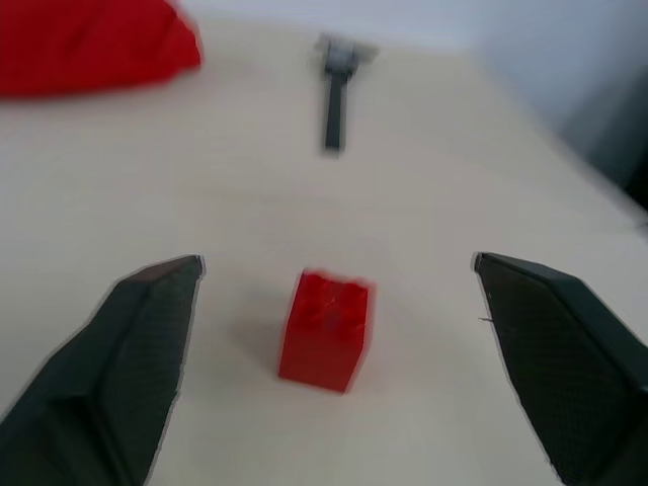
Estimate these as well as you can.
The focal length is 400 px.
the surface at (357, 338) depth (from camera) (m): 0.140
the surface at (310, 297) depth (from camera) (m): 0.149
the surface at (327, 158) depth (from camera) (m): 0.310
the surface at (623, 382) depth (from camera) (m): 0.057
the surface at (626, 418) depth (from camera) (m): 0.057
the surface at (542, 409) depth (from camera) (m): 0.073
